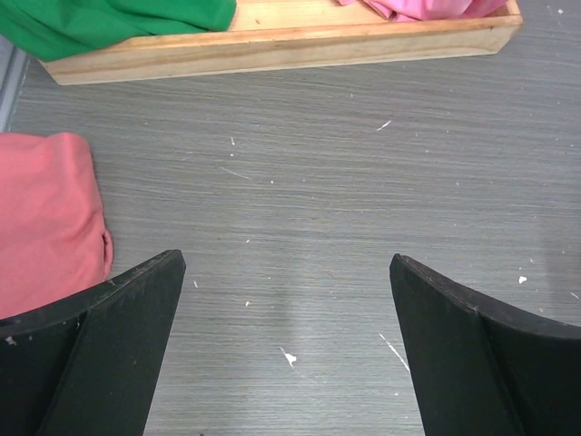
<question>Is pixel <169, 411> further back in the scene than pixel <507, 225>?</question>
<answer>Nope</answer>
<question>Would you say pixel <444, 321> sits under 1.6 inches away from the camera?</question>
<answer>Nope</answer>
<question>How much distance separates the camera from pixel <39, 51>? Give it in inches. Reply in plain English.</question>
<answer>Pixel <39, 51> is at a depth of 12.9 inches.</answer>
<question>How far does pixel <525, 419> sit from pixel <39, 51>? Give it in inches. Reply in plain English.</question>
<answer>Pixel <39, 51> and pixel <525, 419> are 16.9 inches apart.</answer>
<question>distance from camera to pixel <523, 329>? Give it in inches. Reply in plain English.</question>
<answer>The camera sees pixel <523, 329> at a depth of 2.8 inches.</answer>
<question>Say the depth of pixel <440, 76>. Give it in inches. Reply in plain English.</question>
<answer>Pixel <440, 76> appears at a camera distance of 18.4 inches.</answer>
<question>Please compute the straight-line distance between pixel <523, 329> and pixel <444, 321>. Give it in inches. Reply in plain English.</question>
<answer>The vector from pixel <523, 329> to pixel <444, 321> has a length of 1.1 inches.</answer>
